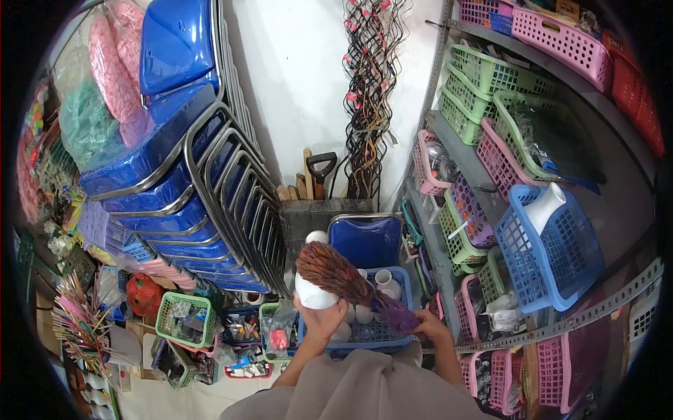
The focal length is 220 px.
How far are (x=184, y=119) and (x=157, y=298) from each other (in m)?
1.43

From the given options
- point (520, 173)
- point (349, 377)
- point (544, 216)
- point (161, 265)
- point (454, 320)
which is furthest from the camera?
point (161, 265)

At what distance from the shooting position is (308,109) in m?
0.87

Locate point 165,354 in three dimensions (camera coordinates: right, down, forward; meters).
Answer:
(-1.177, 0.978, 0.797)

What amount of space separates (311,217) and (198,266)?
0.57m

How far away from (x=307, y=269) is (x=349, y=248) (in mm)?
603

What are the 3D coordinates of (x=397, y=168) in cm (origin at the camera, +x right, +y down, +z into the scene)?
(32.5, -23.0, 120.2)

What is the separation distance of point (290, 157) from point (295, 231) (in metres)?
0.39

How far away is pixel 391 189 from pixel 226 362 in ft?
5.14

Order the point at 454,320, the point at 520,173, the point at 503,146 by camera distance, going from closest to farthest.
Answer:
1. the point at 520,173
2. the point at 503,146
3. the point at 454,320

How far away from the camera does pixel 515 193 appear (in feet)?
1.19

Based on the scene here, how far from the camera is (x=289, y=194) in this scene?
1053 millimetres

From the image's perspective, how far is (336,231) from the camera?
936mm

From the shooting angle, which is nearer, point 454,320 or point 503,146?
point 503,146

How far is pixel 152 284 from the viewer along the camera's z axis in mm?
1004

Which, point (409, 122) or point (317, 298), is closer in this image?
point (317, 298)

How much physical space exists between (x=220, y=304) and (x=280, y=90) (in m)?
1.41

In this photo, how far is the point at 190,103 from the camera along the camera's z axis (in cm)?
35.5

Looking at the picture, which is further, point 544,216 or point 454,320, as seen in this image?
point 454,320

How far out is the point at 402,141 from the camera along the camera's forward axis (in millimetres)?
1050

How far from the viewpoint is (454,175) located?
832 mm

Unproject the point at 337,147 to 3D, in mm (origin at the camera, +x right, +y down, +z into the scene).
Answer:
(-17, -301, 1029)

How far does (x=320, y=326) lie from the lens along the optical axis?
16.89 inches
